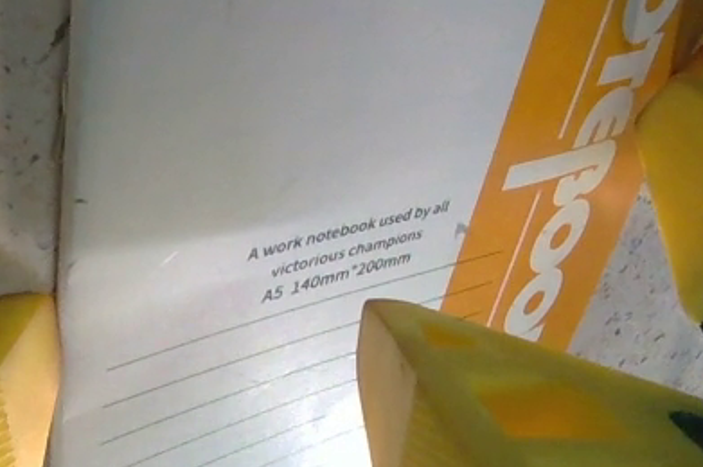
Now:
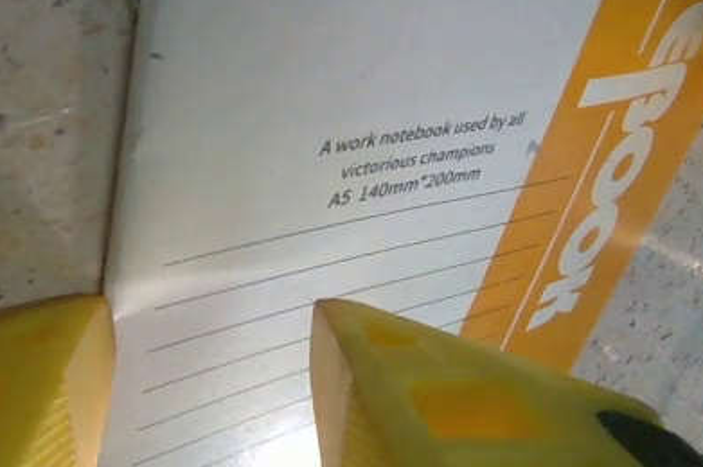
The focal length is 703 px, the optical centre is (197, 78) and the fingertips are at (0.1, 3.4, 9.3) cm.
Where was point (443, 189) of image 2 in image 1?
[374, 274]
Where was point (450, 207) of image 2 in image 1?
[383, 289]
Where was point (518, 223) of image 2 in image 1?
[456, 295]
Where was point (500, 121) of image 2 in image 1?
[424, 211]
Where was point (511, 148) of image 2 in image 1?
[439, 232]
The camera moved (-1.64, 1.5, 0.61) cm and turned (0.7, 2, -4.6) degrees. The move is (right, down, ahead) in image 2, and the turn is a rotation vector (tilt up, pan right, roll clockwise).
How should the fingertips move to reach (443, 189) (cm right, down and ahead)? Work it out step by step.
Same point in image 1: (374, 274)
Lens distortion: small
With the camera's turn undone = (374, 274) rotated by (-0.7, -2, 4.6) degrees = (332, 294)
Shift in x = 332 − 443 = -111 px
Pixels from centre = 332 − 197 = 135 px
Depth = (focal length × move right − pixels from centre × move ahead) / shift = (703 × (-1.64) − 135 × 0.61) / (-111) = (-1152.92 − 82.35) / (-111) = -1235.27 / (-111) = 11.1 cm
Right of the camera = (x − centre x) × depth / focal length = (443 − 197) × 11.1 / 703 = 3.9 cm
Down from the camera = (y − centre y) × depth / focal length = (189 − 78) × 11.1 / 703 = 1.8 cm
From the fingertips = (right, down, depth) − fingertips = (3.9, 1.8, 11.1) − (0.1, 3.4, 9.3) = (3.8, -1.6, 1.8) cm
Between the fingers? no
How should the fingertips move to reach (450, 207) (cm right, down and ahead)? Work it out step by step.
Same point in image 1: (383, 289)
Lens distortion: small
With the camera's turn undone = (383, 289) rotated by (-0.7, -2, 4.6) degrees = (340, 310)
Shift in x = 340 − 450 = -110 px
Pixels from centre = 340 − 197 = 143 px
Depth = (focal length × move right − pixels from centre × move ahead) / shift = (703 × (-1.64) − 143 × 0.61) / (-110) = (-1152.92 − 87.23) / (-110) = -1240.15 / (-110) = 11.3 cm
Right of the camera = (x − centre x) × depth / focal length = (450 − 197) × 11.3 / 703 = 4.1 cm
Down from the camera = (y − centre y) × depth / focal length = (207 − 78) × 11.3 / 703 = 2.1 cm
From the fingertips = (right, down, depth) − fingertips = (4.1, 2.1, 11.3) − (0.1, 3.4, 9.3) = (4.0, -1.3, 2.0) cm
Between the fingers? no
